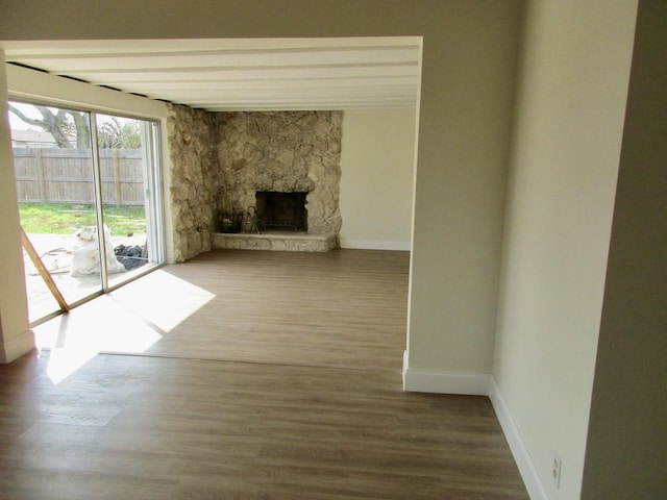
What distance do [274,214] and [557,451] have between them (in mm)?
7201

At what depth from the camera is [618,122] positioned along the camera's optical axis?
4.42ft

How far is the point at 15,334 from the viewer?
3.32m

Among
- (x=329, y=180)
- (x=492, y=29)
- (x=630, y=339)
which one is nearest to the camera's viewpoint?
(x=630, y=339)

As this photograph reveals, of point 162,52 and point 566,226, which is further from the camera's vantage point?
point 162,52

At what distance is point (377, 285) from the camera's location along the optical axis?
5.55 metres

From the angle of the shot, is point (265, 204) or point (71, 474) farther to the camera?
point (265, 204)

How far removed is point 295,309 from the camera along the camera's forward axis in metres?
4.59

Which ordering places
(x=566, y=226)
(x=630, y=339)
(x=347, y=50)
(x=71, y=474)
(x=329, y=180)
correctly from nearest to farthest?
(x=630, y=339) → (x=566, y=226) → (x=71, y=474) → (x=347, y=50) → (x=329, y=180)

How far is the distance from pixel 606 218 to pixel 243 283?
4640mm

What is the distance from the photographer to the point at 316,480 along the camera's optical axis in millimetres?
2080

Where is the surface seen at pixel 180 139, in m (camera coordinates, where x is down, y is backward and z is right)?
(-1.64, -6.62, -2.25)

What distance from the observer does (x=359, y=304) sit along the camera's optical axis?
4785 mm

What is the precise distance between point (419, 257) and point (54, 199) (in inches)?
148

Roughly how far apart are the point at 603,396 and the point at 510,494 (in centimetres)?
83

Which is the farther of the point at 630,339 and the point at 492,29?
the point at 492,29

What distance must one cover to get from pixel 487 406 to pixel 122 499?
2007 millimetres

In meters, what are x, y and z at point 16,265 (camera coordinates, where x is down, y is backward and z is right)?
(0.11, -3.32, -2.35)

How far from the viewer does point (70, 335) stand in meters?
3.81

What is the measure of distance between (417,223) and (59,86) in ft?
11.9

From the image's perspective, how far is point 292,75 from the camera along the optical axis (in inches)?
162

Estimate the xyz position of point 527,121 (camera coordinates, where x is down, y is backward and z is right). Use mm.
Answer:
(-651, -2268, 983)

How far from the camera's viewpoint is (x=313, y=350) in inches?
140
